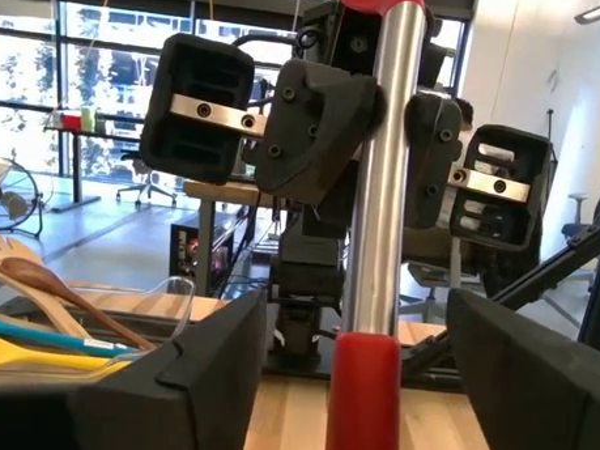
How far away does the red grip sit from the point where this was shot?
A: 45 mm B: 64 mm C: 91 mm D: 31 mm
C: 91 mm

